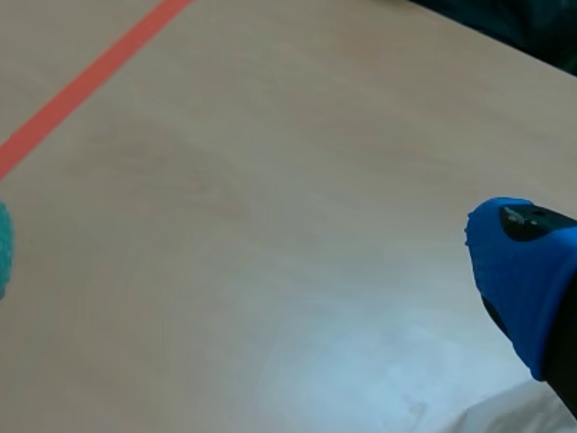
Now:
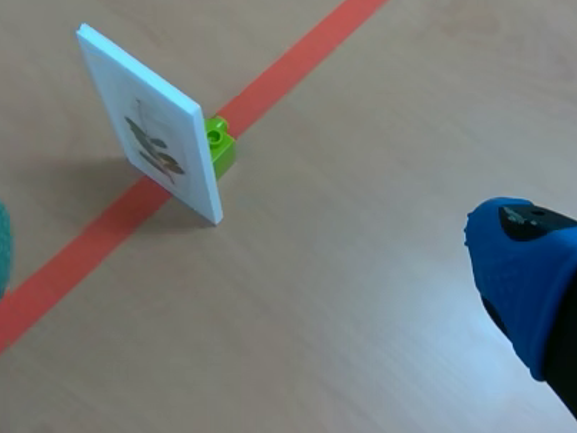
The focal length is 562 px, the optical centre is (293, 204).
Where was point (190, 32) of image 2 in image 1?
out of view
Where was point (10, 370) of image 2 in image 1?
out of view
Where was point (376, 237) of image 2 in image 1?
[21, 356]
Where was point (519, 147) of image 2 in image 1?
[158, 252]
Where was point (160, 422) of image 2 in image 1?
out of view
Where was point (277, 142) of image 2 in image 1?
out of view
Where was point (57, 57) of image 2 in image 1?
out of view
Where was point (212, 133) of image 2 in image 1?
out of view
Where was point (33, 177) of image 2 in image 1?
out of view
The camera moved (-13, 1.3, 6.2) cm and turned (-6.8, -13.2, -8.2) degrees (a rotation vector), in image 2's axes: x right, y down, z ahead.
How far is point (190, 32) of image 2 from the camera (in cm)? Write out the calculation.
Same point in image 1: out of view, so can't triangulate
Depth ≈ 34.5 cm
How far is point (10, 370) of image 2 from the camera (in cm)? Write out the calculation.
Same point in image 1: out of view, so can't triangulate
Depth ≈ 26.2 cm
